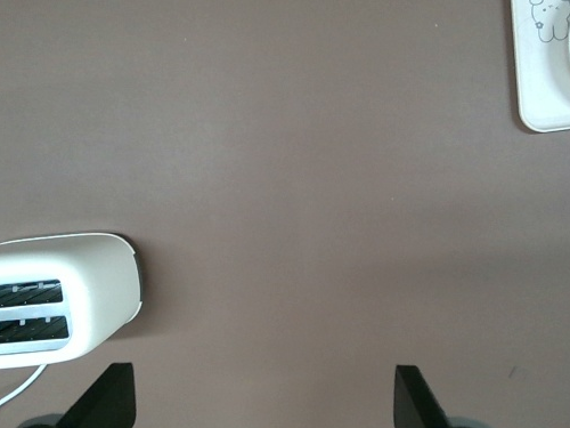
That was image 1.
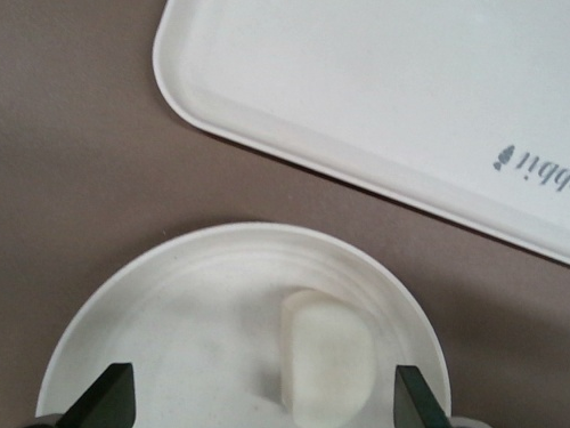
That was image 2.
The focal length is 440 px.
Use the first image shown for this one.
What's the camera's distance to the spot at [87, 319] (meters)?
Approximately 0.495 meters.
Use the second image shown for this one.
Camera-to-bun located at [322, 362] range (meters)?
Approximately 0.216 meters.
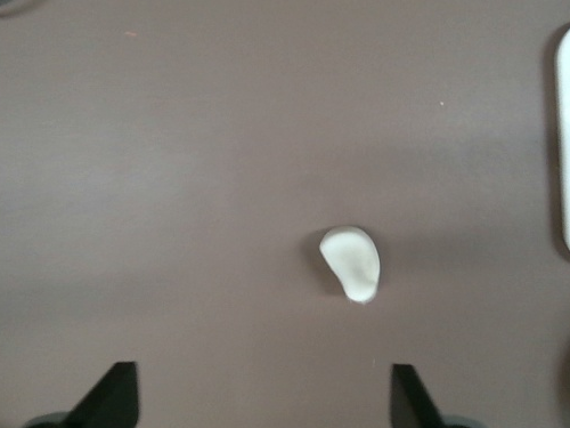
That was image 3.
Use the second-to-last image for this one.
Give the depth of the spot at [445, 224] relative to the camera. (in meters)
Approximately 0.244 meters.
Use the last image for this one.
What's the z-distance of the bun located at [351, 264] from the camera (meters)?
Approximately 0.369 meters.
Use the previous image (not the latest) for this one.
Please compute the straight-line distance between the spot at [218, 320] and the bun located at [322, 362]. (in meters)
Approximately 0.057 meters.
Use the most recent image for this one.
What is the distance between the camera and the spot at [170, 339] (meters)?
Approximately 0.408 meters.
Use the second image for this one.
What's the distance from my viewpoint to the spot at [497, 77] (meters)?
Approximately 0.243 meters.
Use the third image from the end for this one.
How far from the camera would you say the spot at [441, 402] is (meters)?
Approximately 0.650 meters.
